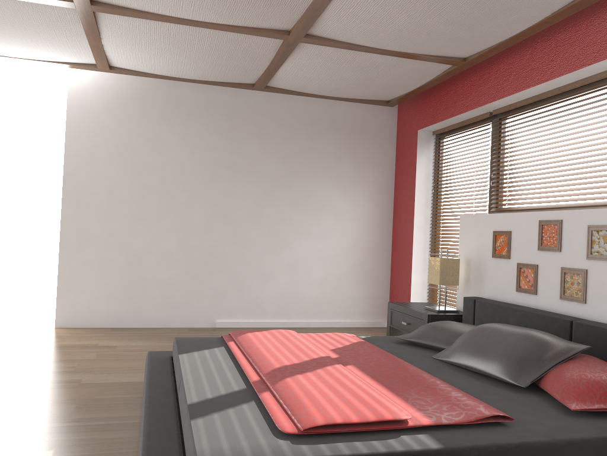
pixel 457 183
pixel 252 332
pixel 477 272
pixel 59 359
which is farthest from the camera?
pixel 457 183

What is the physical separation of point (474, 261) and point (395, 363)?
5.96 feet

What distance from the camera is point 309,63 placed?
424 centimetres

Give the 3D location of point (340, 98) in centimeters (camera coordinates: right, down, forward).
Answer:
(37, -130, 527)

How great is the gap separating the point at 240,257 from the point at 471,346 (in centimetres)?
306

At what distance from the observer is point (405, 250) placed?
18.2ft

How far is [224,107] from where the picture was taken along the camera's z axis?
5.35 m

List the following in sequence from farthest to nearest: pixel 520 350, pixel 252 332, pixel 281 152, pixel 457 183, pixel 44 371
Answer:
pixel 281 152
pixel 457 183
pixel 44 371
pixel 252 332
pixel 520 350

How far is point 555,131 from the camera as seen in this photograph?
384cm

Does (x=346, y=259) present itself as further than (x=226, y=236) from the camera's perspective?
Yes

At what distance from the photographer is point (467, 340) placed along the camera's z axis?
2.82 metres

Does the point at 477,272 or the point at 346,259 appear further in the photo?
the point at 346,259

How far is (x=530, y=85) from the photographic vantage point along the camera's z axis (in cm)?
378

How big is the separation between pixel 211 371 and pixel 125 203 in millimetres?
3067

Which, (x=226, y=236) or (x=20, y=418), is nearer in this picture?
(x=20, y=418)

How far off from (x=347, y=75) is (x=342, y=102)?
1297 mm

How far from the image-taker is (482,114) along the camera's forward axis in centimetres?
459

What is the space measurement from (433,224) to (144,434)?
12.9 feet

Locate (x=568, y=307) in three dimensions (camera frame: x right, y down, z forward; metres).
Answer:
(1.61, 0.49, 3.20)

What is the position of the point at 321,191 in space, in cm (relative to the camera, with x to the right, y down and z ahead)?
(19, -39, 563)

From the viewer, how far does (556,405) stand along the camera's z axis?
219 cm

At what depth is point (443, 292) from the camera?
508 cm

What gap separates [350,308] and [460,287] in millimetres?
1647
